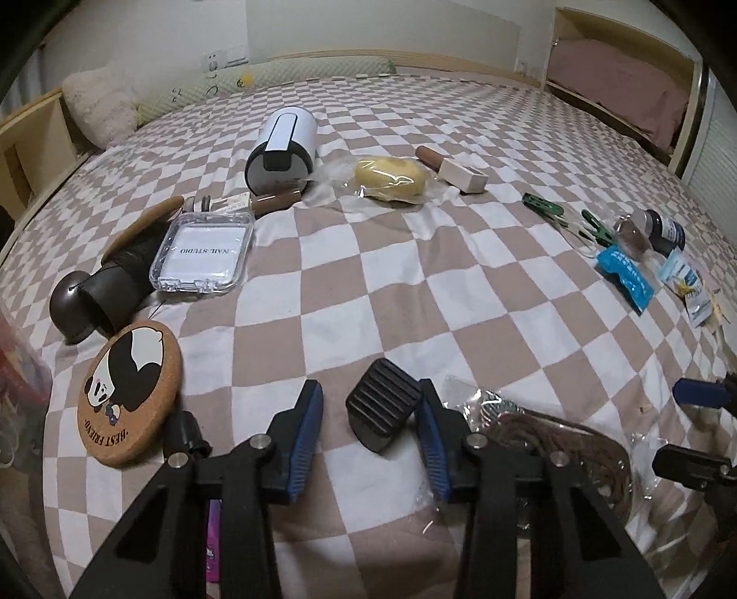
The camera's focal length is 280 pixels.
I'd like the distance from the camera to the spot at pixel x=586, y=179. 12.2 inches.
What's the camera's distance to the checked bed at pixel x=369, y=286? 6.5 inches.
How far back from the lens is the white cylinder at pixel x=282, y=150? 7.6 inches.
Is the panda at pixel x=131, y=392 nearer to the camera than the wrapped yellow sponge at pixel x=390, y=178, or the other way round? The panda.
Length of the straight line joining the panda at pixel x=131, y=392 and the white cylinder at pixel x=282, y=150? 8.0 inches.
Taking depth into account, what's the distance between the wrapped yellow sponge at pixel x=390, y=178 and the checked bed at pixel x=369, y=286? 4.0 inches.
Determine whether the spot at pixel x=589, y=251 is positioned farther from the camera than the spot at pixel x=487, y=379. Write 1 for yes and 0 for no. 1
Which is the far one, the spot at pixel x=327, y=464 or the spot at pixel x=529, y=280? The spot at pixel x=529, y=280.
